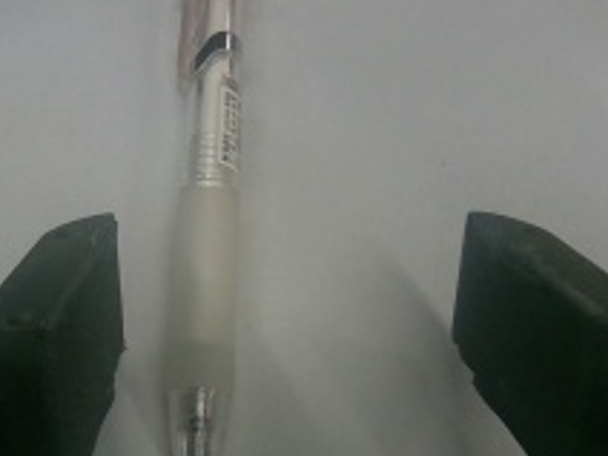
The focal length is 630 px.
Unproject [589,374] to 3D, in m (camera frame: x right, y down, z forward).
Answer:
(0.032, 0.016, 0.071)

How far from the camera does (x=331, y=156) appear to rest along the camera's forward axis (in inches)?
5.34

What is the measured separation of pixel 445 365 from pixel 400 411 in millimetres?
12

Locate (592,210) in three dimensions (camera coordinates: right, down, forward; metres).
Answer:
(0.058, -0.003, 0.132)

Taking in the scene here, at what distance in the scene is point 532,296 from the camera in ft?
0.27

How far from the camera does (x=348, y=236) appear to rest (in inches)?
4.92

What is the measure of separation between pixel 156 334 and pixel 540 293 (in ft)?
0.21

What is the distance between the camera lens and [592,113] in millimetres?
146

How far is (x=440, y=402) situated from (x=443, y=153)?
0.181 feet

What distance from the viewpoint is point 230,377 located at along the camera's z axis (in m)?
0.10

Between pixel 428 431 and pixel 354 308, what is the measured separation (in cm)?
2.5

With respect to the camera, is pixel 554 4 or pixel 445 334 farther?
pixel 554 4

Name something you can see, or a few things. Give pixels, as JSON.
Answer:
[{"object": "clear pen", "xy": [210, 228]}]

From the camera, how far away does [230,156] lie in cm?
12.5

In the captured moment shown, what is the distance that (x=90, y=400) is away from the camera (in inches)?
3.04

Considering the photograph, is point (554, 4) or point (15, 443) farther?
point (554, 4)

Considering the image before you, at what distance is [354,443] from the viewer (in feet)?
0.34

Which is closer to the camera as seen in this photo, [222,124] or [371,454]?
[371,454]
